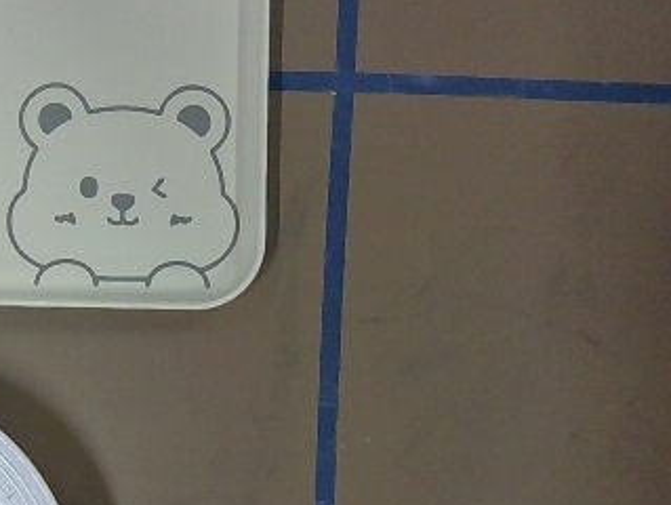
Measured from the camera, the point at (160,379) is 48 cm away.
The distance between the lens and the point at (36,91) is 48 cm.
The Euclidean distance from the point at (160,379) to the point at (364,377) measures 10 cm.
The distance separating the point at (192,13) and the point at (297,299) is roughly 15 cm.
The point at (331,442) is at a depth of 49 cm.
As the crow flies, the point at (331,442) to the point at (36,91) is 23 cm.
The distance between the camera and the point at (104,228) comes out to 48 cm.
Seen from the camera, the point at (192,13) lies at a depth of 49 cm.
